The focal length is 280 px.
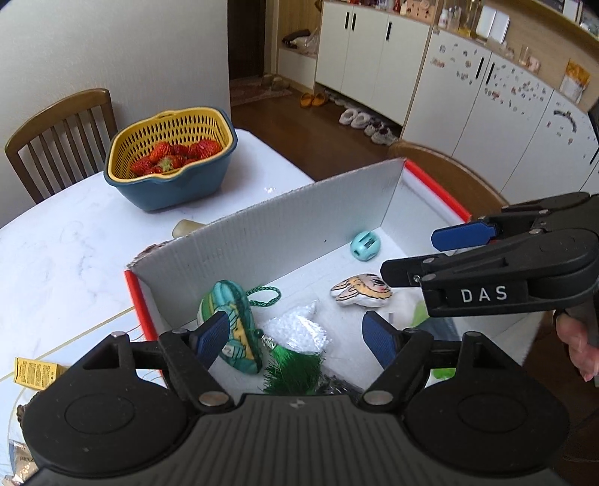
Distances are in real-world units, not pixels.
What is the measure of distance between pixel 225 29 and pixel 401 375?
127.1 centimetres

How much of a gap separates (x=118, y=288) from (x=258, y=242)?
183mm

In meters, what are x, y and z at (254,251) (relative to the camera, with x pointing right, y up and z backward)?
(-0.037, -0.002, -0.241)

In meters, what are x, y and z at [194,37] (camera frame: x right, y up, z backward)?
(-0.403, 0.834, -0.815)

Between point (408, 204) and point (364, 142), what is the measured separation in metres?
1.828

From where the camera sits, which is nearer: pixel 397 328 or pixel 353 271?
pixel 397 328

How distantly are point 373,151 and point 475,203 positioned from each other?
1598 millimetres

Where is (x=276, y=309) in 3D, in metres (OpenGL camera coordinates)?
(-0.021, -0.060, -0.274)

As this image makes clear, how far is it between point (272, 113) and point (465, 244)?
2279 millimetres

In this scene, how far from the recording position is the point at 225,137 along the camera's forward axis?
0.343 metres

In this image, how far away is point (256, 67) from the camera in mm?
2553

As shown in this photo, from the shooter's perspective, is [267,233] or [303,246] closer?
[267,233]

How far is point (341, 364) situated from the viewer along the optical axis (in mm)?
243

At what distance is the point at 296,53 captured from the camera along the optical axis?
220.0cm

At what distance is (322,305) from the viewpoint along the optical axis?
11.05 inches

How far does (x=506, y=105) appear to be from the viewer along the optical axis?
1.070 m

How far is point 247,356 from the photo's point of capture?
0.648 feet

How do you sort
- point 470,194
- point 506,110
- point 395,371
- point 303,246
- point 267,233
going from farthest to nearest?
1. point 506,110
2. point 470,194
3. point 303,246
4. point 267,233
5. point 395,371

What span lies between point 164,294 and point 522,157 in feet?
5.784

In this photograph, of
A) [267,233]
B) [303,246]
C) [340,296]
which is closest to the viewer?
[267,233]

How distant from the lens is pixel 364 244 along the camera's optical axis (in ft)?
1.020

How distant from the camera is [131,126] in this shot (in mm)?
344

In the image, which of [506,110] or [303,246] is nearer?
[303,246]
